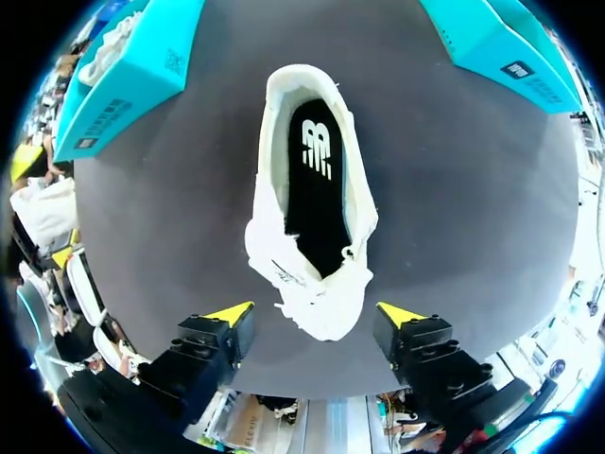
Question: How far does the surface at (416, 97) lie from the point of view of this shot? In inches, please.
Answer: About 7.4 in

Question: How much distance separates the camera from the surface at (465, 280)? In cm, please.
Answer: About 25.0 cm

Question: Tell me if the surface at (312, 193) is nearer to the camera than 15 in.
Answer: Yes

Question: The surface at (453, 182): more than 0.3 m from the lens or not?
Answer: No

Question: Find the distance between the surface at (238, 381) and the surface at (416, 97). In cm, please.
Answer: About 63.3 cm

